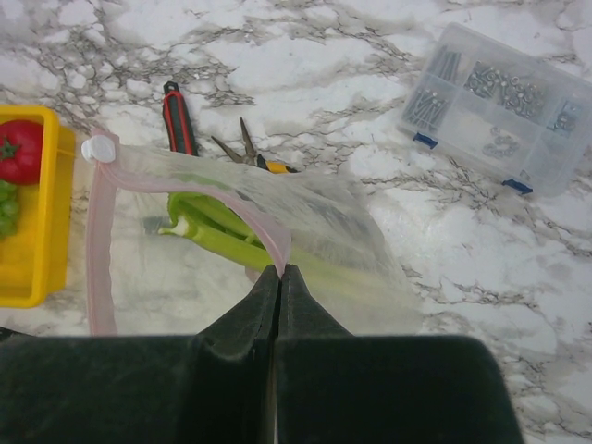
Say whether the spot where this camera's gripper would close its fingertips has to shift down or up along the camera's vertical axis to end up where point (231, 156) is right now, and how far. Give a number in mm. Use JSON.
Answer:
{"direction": "up", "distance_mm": 107}

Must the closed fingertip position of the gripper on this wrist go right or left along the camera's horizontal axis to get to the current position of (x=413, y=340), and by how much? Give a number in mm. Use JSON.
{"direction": "right", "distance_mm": 17}

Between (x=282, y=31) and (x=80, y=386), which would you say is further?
(x=282, y=31)

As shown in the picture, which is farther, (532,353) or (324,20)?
(324,20)

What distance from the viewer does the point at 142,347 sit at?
0.110 feet

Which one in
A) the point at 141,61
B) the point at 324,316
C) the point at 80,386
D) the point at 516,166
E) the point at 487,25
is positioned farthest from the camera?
the point at 141,61

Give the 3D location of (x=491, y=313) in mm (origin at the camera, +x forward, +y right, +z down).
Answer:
(442, 237, 109)

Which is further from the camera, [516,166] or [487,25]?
[487,25]

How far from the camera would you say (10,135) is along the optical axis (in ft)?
1.432

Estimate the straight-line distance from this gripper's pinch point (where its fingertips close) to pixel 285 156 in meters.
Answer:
0.341

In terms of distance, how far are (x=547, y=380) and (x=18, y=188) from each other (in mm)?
730

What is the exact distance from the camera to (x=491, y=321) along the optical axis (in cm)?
44.2

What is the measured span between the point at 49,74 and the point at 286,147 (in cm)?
35.6

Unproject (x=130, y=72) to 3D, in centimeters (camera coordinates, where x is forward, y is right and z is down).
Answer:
(49.7, -23.1, -20.9)

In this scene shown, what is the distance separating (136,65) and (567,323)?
648 millimetres

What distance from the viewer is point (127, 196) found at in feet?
1.609

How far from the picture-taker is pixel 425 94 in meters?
0.427

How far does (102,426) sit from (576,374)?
557mm

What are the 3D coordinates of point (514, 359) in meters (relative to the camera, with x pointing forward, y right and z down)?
(0.437, 0.263, 0.165)

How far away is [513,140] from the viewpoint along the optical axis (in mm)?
421

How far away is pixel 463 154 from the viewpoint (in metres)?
0.437

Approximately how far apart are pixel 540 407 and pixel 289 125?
46.5 cm

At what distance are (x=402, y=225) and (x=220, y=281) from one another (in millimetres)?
244

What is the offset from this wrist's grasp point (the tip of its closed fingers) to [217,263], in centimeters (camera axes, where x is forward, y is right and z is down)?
(32.5, -9.9, 3.1)

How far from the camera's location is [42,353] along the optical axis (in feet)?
0.108

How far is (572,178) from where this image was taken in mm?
441

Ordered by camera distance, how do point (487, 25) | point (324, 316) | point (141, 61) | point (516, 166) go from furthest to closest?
point (141, 61), point (487, 25), point (516, 166), point (324, 316)
